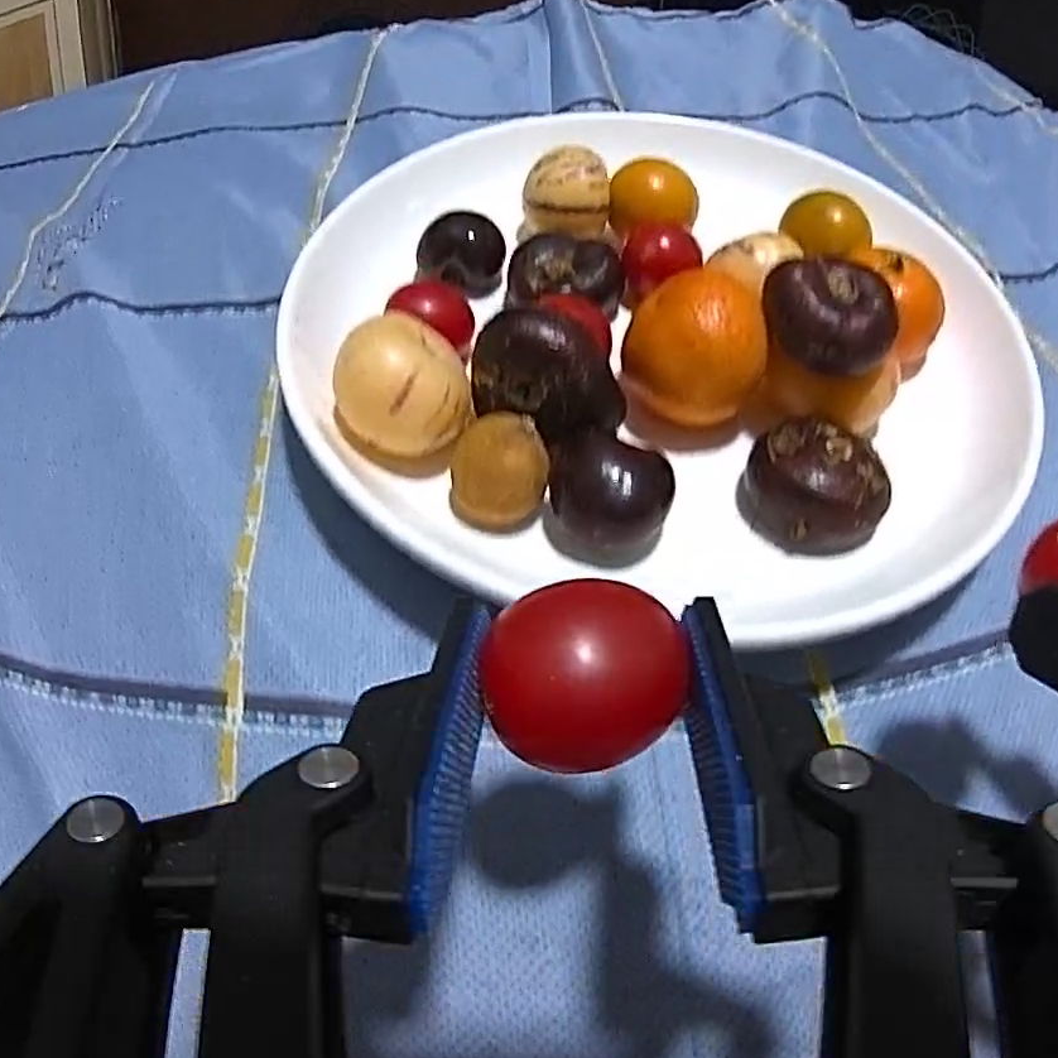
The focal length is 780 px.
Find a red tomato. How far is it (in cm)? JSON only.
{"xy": [587, 674], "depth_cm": 10.0}
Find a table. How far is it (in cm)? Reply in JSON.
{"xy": [114, 359], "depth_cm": 26.1}
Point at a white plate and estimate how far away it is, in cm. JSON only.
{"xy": [985, 460], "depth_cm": 22.3}
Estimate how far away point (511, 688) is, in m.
0.101
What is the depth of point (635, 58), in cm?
45.5
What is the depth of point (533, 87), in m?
0.426
